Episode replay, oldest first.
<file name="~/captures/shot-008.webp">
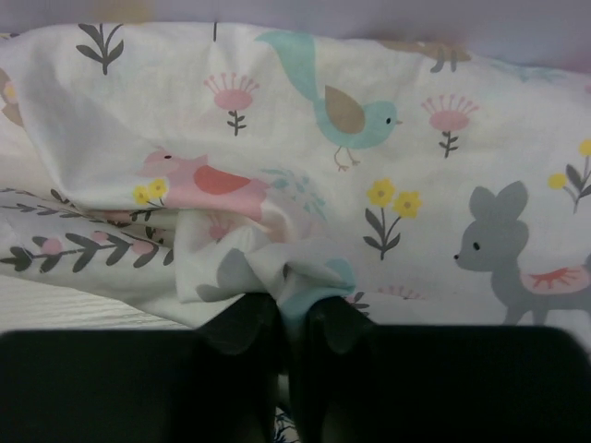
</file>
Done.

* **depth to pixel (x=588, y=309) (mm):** 171
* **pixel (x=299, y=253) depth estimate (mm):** 104
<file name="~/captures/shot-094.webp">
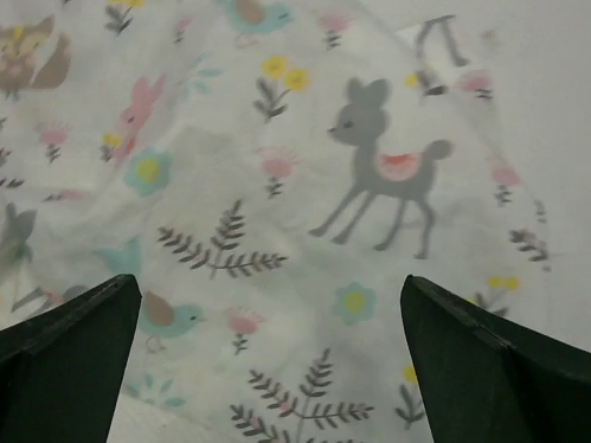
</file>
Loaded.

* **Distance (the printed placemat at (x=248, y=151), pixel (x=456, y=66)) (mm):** 154
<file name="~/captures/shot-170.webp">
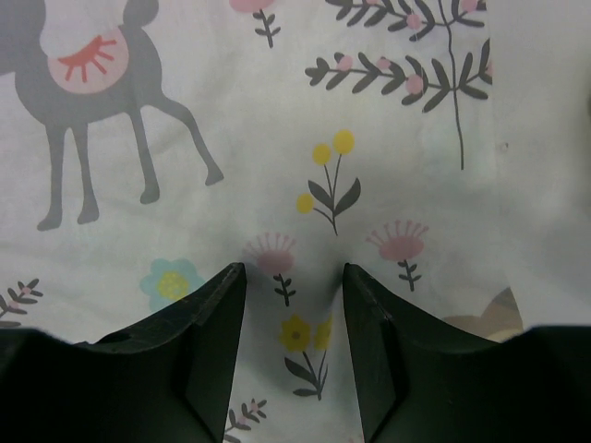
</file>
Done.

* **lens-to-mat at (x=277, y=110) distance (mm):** 135
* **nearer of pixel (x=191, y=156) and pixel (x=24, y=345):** pixel (x=24, y=345)
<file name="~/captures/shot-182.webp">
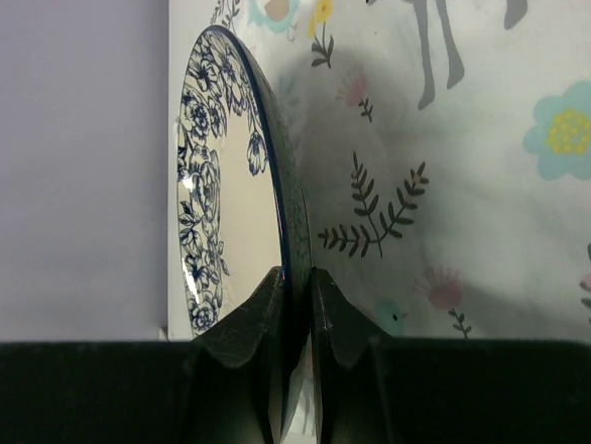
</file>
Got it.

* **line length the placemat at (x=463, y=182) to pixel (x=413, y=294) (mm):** 50
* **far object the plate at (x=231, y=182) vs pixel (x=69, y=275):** pixel (x=69, y=275)
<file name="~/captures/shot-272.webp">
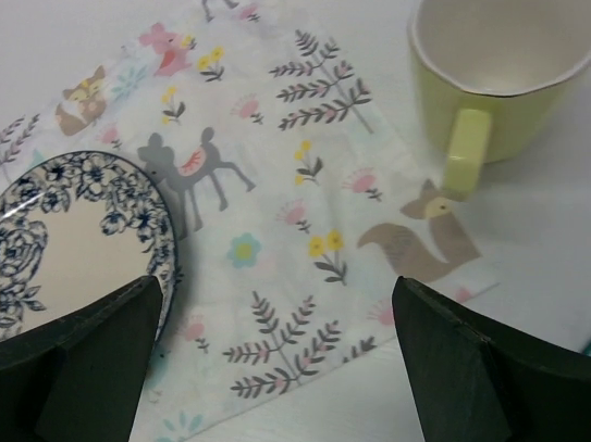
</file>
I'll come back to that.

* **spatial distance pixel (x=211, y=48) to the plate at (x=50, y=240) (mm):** 219
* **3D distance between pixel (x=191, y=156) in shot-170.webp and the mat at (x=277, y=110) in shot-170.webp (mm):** 37
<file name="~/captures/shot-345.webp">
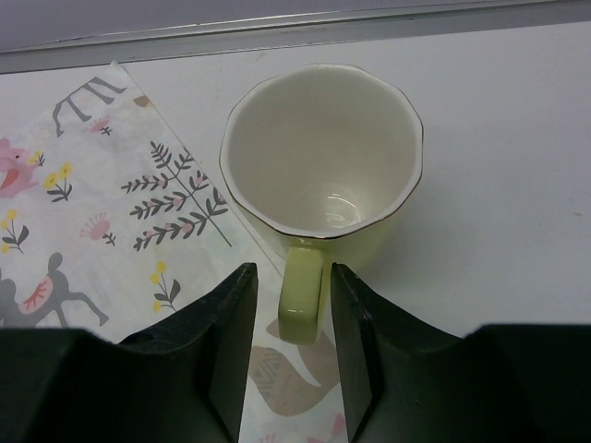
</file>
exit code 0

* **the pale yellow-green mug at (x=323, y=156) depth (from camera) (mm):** 189
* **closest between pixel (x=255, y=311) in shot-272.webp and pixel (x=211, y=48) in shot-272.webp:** pixel (x=255, y=311) in shot-272.webp
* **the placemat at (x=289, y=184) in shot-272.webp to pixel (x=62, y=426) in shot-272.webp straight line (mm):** 252
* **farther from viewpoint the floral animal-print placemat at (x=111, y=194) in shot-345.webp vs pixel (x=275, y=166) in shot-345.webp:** floral animal-print placemat at (x=111, y=194) in shot-345.webp
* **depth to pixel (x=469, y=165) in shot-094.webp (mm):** 313
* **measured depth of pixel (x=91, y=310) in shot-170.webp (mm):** 149
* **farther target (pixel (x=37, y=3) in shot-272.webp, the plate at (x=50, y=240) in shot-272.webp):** pixel (x=37, y=3) in shot-272.webp
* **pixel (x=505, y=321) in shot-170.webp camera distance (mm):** 144
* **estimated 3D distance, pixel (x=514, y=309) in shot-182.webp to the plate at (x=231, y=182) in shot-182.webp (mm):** 171
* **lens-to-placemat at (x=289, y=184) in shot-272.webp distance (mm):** 321
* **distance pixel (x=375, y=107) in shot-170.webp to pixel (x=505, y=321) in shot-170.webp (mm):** 99
